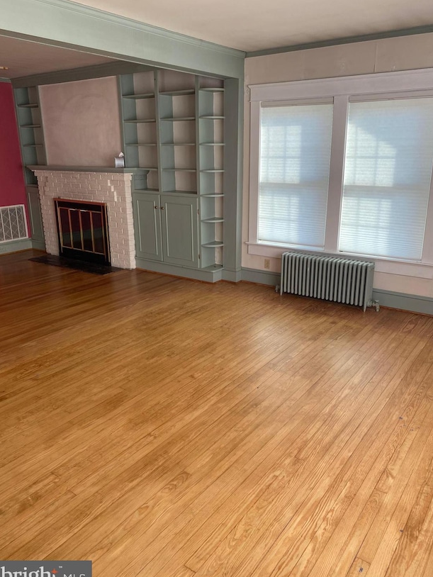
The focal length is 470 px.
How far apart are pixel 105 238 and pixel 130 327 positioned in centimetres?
274

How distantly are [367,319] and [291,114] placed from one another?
8.12 ft

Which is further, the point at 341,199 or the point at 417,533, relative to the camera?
the point at 341,199

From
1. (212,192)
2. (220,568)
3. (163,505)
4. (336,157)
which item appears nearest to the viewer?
(220,568)

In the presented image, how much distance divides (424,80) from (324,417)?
340 centimetres

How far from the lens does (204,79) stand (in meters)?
5.77

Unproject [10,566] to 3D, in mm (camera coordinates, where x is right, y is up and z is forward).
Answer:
(-892, -1200, 2032)

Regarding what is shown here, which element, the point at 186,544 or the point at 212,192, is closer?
the point at 186,544

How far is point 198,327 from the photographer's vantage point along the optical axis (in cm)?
477

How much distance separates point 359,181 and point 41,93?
5.30m

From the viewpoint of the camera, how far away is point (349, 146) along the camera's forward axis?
5.08m

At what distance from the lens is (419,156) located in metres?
4.68

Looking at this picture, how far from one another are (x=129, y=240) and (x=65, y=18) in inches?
139

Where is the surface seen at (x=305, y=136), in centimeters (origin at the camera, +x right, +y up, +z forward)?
(101, 173, 533)

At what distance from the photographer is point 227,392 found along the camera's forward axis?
3.49m

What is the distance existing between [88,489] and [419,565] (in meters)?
1.64

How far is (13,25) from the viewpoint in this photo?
3.31m

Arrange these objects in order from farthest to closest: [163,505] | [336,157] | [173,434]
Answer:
[336,157] → [173,434] → [163,505]

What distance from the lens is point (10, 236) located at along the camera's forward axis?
805 centimetres

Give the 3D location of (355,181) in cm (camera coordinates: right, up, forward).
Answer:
(152, 117, 512)

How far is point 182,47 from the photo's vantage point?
15.4ft

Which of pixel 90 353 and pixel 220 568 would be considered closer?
pixel 220 568

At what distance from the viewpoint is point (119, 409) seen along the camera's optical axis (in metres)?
3.26
